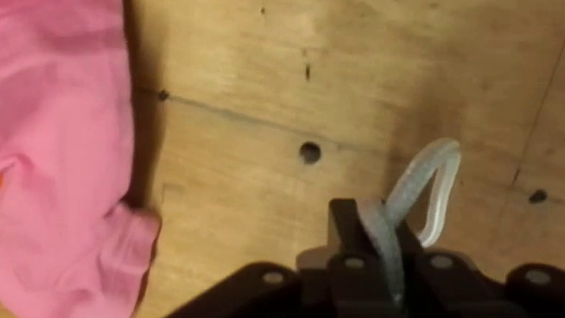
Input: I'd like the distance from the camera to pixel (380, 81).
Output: Around 9.2 inches
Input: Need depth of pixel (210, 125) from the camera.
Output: Around 10.1 inches
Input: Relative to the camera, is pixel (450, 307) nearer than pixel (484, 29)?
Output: Yes
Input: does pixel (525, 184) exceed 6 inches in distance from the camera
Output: Yes
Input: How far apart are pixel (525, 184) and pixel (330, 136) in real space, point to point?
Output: Around 3.1 inches
